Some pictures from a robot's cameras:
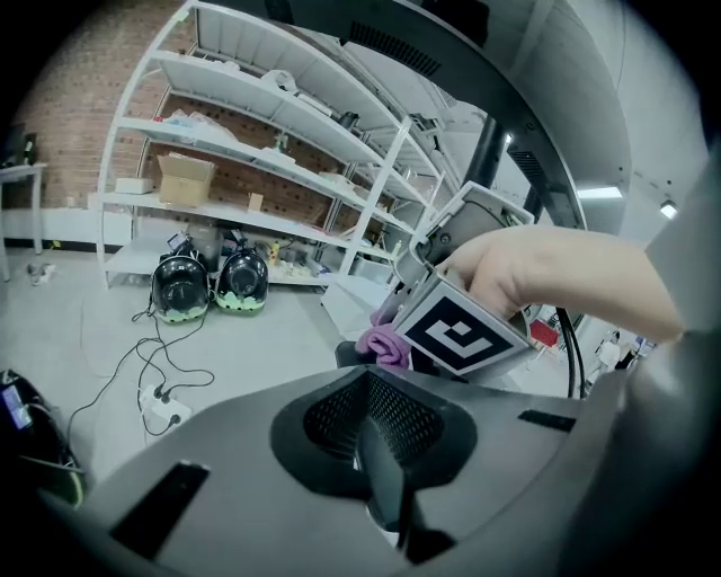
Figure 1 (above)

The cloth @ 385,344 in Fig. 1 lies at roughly 0.18 m from the camera.
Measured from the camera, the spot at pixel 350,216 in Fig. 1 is 2.21 m away.
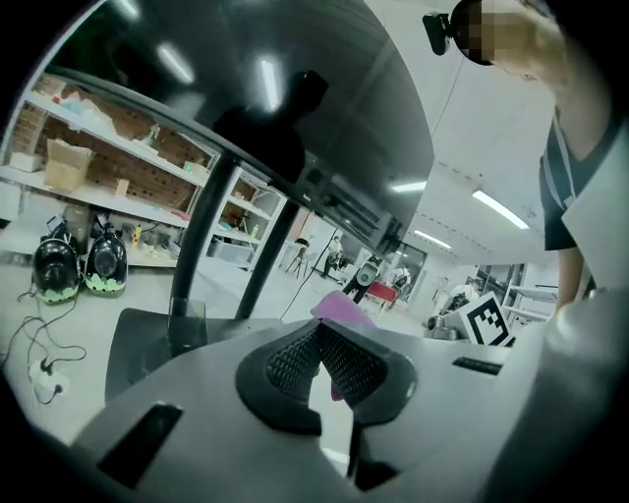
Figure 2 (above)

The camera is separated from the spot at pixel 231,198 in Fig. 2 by 1.51 m.
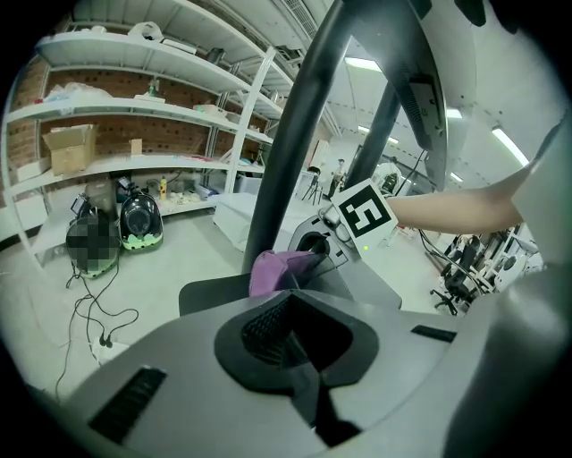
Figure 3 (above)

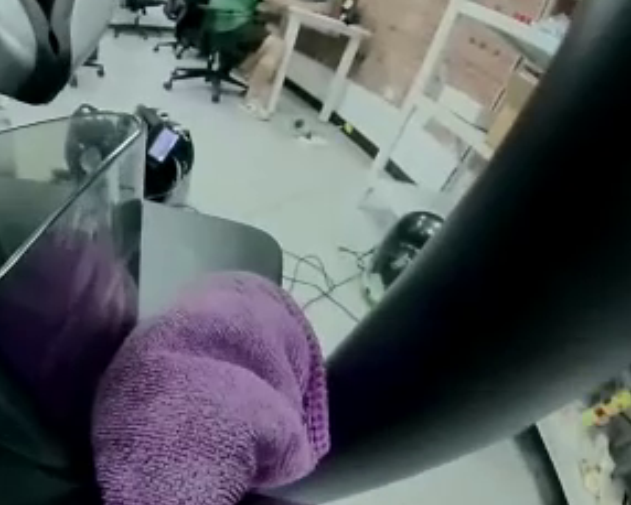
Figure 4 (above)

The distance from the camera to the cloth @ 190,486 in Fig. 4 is 0.06 m.
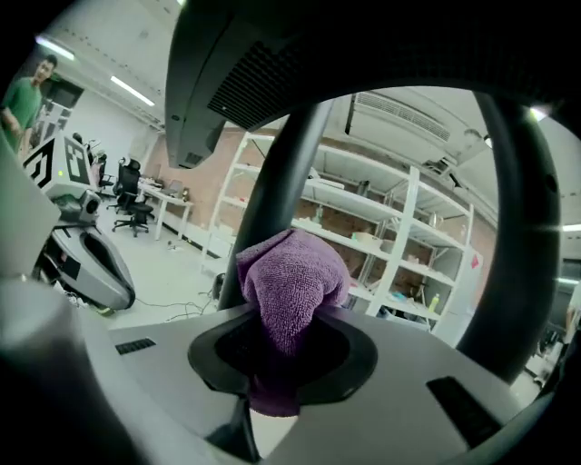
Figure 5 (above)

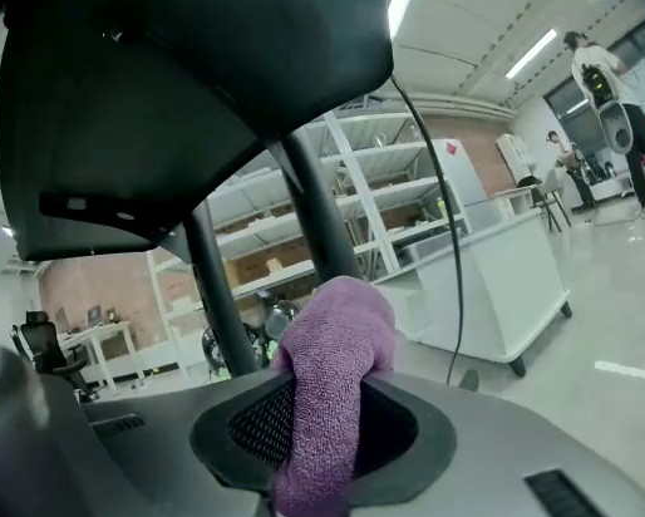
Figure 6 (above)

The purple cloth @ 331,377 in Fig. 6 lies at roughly 0.07 m from the camera.
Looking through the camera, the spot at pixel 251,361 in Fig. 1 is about 0.75 m away.
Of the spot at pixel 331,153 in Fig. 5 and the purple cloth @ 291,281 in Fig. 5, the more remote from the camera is the spot at pixel 331,153 in Fig. 5.
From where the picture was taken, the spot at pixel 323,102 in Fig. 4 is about 3.01 m away.
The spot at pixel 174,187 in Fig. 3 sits 1.19 m from the camera.
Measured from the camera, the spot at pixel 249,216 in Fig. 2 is 2.48 m away.
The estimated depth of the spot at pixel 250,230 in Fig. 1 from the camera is 1.51 m.
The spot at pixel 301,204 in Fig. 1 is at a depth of 1.74 m.
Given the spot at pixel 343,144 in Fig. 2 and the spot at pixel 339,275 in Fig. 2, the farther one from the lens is the spot at pixel 339,275 in Fig. 2.
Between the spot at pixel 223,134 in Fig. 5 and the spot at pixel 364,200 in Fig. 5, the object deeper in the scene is the spot at pixel 223,134 in Fig. 5.
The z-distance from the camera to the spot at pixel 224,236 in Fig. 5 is 1.48 m.
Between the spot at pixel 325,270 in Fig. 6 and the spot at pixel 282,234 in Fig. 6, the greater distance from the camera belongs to the spot at pixel 282,234 in Fig. 6.
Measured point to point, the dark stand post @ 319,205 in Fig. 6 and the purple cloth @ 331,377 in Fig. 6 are 0.17 m apart.
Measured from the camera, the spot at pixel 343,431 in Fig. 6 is 0.07 m away.
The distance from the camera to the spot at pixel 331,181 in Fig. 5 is 1.83 m.
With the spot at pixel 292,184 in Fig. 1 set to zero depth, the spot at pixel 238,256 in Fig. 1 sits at -0.63 m.
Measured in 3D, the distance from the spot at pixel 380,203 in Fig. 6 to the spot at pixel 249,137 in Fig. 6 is 1.93 m.
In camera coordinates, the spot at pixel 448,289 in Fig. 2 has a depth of 4.04 m.
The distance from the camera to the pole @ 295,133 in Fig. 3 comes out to 0.15 m.
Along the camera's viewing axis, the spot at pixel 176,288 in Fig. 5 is 1.10 m out.
